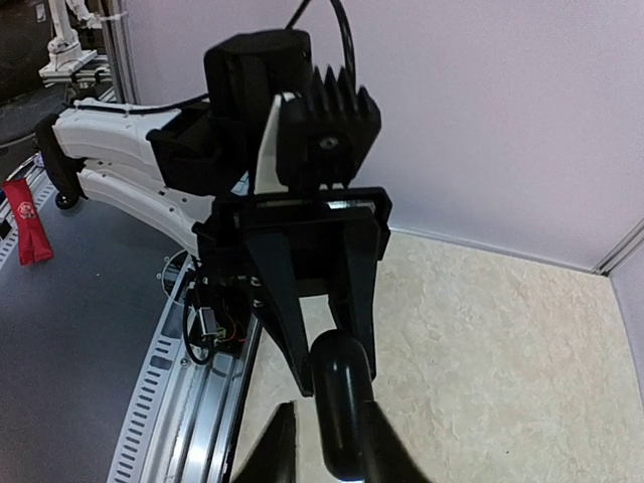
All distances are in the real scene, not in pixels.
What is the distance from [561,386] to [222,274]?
529 mm

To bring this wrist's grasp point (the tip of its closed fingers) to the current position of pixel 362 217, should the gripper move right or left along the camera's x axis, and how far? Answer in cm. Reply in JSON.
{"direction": "right", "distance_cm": 1.9}

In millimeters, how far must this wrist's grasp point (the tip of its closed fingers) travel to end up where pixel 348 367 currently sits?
30

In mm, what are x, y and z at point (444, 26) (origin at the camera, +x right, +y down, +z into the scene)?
(150, -265, 353)

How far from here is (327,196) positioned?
0.187 meters

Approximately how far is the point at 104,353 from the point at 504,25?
660 millimetres

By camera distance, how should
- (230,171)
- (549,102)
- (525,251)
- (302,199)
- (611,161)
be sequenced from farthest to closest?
(525,251), (611,161), (549,102), (230,171), (302,199)

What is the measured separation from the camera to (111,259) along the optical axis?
1.485 feet

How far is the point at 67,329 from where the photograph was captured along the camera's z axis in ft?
1.221

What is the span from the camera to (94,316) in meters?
0.393

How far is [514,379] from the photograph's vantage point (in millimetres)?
421

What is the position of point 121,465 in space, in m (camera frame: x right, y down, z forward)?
(-0.232, 0.259, 0.287)

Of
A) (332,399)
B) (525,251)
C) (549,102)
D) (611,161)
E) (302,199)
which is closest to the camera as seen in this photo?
(332,399)

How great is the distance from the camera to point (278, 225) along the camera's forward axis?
170 millimetres

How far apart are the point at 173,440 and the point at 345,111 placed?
0.389 m

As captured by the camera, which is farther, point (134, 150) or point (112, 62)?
point (112, 62)

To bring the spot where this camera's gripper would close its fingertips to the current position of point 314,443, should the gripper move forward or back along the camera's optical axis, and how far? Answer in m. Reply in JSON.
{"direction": "back", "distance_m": 0.024}

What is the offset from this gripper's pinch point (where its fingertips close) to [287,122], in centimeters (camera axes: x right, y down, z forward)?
(-1.4, -9.3, 1.9)

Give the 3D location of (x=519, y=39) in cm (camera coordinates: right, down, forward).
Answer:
(25.1, -25.7, 33.9)

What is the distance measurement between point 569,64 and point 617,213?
35.5 cm

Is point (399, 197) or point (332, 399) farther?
point (399, 197)

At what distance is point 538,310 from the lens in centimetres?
50.3

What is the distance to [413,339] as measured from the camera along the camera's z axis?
448mm

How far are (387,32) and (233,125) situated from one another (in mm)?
274

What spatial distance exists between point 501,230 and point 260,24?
54.7 cm

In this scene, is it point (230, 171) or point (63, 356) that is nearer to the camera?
point (230, 171)

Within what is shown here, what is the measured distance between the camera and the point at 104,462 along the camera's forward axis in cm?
28.3
